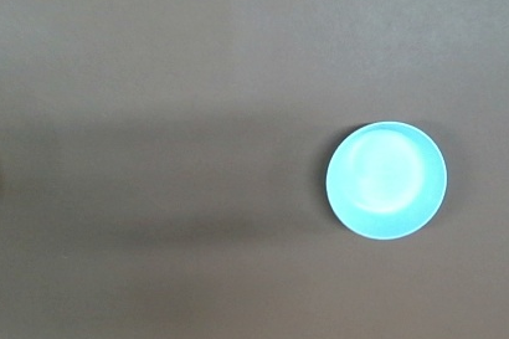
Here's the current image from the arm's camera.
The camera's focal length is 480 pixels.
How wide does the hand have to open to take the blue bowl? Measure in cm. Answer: Approx. 12 centimetres
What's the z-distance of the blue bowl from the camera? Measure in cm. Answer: Approx. 52 centimetres
